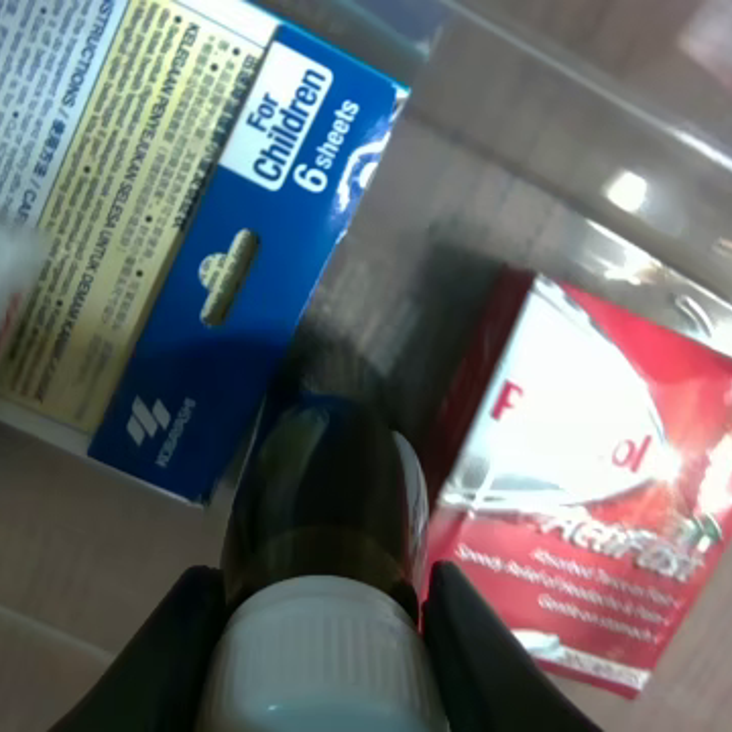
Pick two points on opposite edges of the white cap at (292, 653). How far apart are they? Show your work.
Actual size ~ 2.3 cm
Endpoints: (216, 653), (425, 653)
Size in the image = 425 - 216 = 209 px
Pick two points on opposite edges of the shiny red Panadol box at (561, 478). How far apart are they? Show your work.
Actual size ~ 7.0 cm
Endpoints: (440, 425), (725, 550)
Size in the image = sqrt((725 - 440)**2 + (550 - 425)**2) = 311 px
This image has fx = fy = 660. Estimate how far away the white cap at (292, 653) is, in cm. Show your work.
Depth = focal length * actual size / size in the image = 660 * 2.3 / 209 = 7.3 cm
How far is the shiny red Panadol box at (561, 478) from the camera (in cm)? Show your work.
Depth = focal length * actual size / size in the image = 660 * 7.0 / 311 = 14.9 cm
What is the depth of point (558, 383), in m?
0.139
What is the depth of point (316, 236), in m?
0.138
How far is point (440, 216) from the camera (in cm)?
16.7
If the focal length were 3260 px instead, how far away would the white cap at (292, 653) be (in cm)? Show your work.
Depth = focal length * actual size / size in the image = 3260 * 2.3 / 209 = 35.9 cm
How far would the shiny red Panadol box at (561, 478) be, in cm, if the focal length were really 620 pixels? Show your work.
Depth = focal length * actual size / size in the image = 620 * 7.0 / 311 = 14.0 cm
